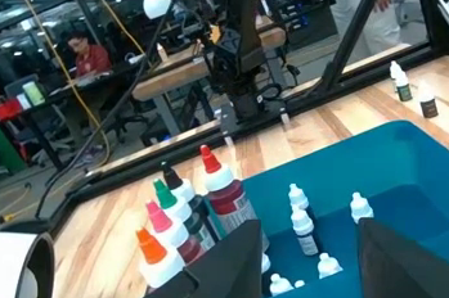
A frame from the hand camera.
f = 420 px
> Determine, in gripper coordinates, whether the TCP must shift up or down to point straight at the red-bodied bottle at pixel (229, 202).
Down.
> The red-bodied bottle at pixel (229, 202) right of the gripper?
no
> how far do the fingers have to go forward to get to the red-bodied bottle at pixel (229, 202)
0.25 metres forward.
